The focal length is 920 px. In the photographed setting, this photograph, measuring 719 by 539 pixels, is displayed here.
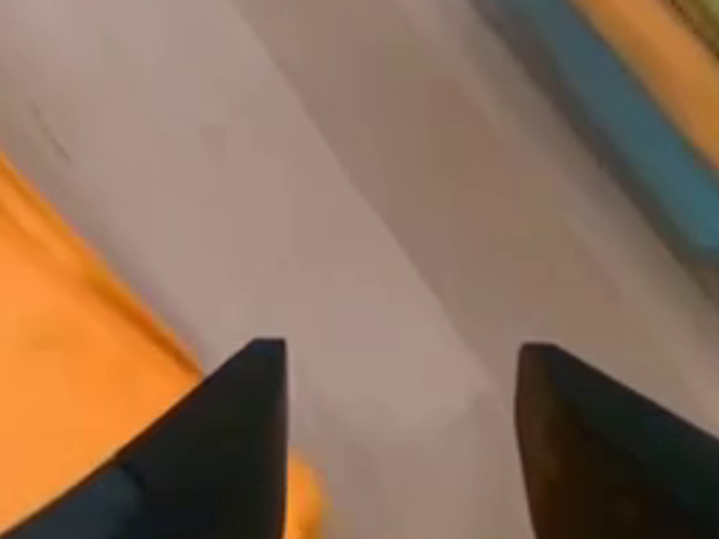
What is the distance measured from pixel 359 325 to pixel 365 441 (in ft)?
0.11

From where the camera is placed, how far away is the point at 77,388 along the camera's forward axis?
0.838ft

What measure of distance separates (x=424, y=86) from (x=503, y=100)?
0.086 feet

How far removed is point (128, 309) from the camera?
26.2cm

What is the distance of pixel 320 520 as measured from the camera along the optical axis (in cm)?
24.6

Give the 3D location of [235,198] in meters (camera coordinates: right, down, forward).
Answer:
(-0.038, -0.022, 0.282)

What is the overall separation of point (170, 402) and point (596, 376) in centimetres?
18.0

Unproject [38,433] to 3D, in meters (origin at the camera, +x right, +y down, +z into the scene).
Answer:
(-0.089, 0.045, 0.252)

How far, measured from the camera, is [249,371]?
91mm

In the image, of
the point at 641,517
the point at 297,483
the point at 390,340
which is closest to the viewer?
the point at 641,517

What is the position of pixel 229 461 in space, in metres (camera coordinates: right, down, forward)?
(-0.010, 0.015, 0.072)

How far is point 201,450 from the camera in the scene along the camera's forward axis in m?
0.07

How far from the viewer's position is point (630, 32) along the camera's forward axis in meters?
0.25

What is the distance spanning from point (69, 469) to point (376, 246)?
0.355 feet

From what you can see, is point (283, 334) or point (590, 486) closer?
point (590, 486)

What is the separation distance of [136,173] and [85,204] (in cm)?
1.8

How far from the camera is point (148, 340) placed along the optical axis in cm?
26.2

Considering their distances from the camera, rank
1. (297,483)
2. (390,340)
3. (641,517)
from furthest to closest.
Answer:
(390,340)
(297,483)
(641,517)

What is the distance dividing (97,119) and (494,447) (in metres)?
0.16

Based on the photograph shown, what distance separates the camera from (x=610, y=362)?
0.889 feet

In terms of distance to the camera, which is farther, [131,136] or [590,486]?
[131,136]

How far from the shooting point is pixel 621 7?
246mm
